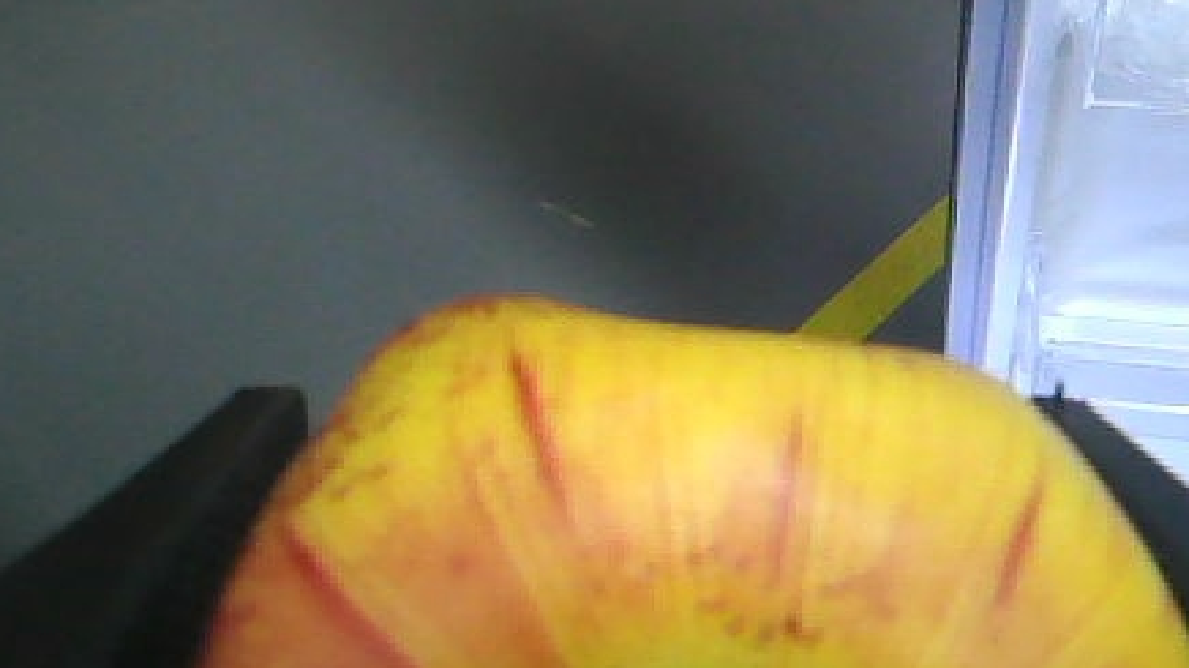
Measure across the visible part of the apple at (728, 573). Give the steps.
Physical size ≈ 5.8 cm
Opposite edges: (235, 573), (1157, 573)
Size in pixels = 1157 - 235 = 922 px
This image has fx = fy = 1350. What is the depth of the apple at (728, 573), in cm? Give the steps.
Distance = focal length * physical size / size in pixels = 1350 * 5.8 / 922 = 8.5 cm
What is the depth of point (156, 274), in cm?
146.4
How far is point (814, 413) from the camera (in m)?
0.087
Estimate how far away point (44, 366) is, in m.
1.399
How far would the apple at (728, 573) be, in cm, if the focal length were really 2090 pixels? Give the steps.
Distance = focal length * physical size / size in pixels = 2090 * 5.8 / 922 = 13.1 cm
